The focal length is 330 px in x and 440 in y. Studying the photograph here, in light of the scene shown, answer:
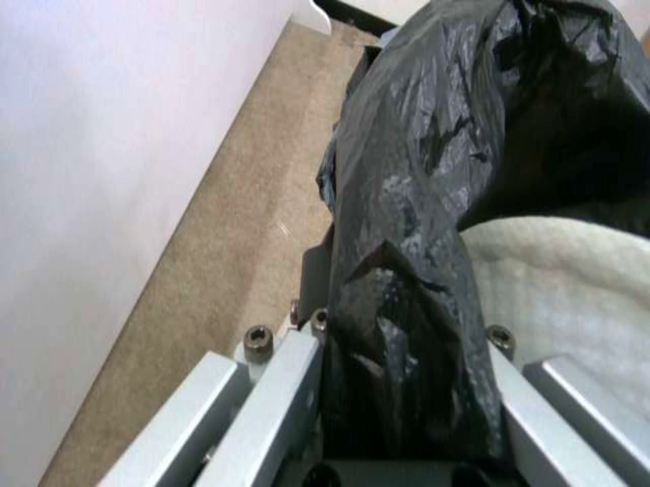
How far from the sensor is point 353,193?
9.6 centimetres

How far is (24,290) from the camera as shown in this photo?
0.267 metres

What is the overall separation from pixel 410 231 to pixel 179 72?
1.484ft

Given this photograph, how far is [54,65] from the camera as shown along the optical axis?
25.3 cm

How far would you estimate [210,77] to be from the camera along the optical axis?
54.5cm

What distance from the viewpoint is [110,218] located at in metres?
0.359

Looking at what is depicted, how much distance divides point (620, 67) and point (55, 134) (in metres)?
0.372

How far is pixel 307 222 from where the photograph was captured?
0.633 meters

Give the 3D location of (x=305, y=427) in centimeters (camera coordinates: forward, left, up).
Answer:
(8.8, 0.5, -3.8)

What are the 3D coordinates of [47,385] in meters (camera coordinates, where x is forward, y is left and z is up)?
(0.314, 0.268, -0.104)

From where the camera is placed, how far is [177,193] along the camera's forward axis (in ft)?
1.679

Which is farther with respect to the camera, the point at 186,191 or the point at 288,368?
the point at 186,191

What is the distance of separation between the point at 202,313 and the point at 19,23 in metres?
0.333

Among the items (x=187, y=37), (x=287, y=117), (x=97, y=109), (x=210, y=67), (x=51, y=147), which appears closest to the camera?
(x=51, y=147)

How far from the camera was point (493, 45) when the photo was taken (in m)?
0.126

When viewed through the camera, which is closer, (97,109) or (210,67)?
(97,109)

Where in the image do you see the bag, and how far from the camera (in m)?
[406, 203], 0.088 m

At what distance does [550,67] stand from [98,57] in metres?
0.348
